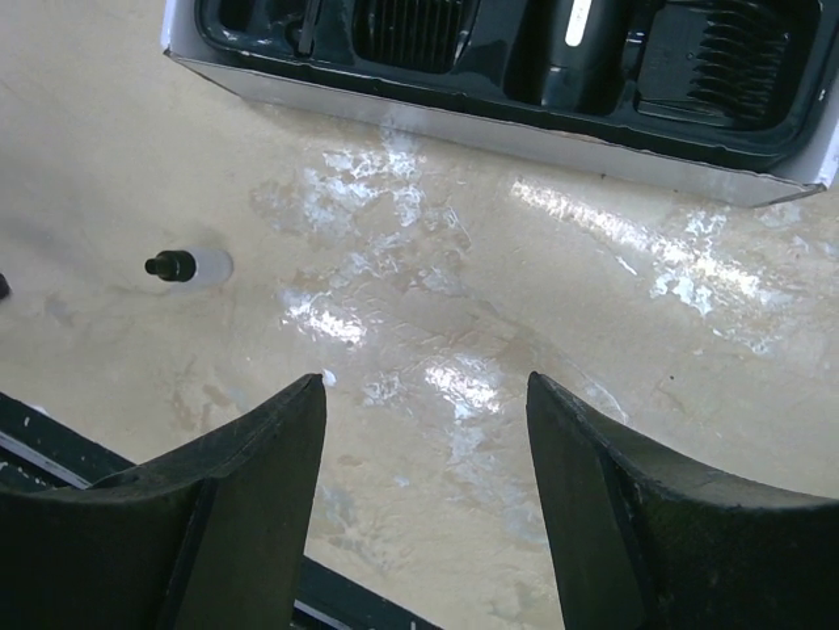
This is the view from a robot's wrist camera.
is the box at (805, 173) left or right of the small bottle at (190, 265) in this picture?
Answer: right
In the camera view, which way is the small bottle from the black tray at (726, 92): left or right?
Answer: left
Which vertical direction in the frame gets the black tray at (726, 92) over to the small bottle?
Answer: down
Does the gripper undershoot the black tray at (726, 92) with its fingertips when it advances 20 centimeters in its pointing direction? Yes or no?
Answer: no
